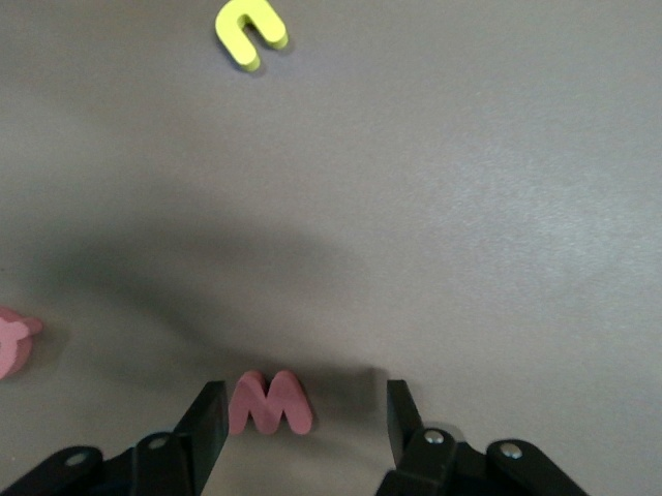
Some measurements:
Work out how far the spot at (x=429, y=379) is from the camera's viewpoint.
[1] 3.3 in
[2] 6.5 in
[2] 6.5 in
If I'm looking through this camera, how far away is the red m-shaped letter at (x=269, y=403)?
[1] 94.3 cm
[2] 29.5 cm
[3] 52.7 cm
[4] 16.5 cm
[4] 16.5 cm
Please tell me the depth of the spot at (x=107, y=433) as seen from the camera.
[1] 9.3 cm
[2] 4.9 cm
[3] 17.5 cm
[3] 17.5 cm
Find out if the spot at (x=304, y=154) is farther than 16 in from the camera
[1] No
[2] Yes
[1] No
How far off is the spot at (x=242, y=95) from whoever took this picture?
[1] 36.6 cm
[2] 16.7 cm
[2] 16.7 cm
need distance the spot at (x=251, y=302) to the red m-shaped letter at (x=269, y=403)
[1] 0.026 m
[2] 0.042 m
[2] 0.042 m
